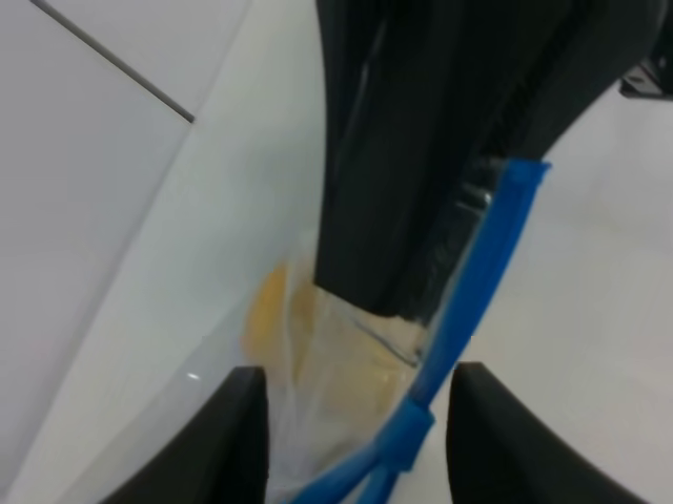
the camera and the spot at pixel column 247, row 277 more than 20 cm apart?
yes
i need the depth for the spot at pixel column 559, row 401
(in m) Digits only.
0.241
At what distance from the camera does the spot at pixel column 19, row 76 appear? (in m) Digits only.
0.440
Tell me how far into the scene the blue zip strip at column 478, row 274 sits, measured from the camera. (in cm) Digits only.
9.6
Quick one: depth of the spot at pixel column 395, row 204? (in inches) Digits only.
4.0
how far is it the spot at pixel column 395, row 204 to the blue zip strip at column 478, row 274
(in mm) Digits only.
17
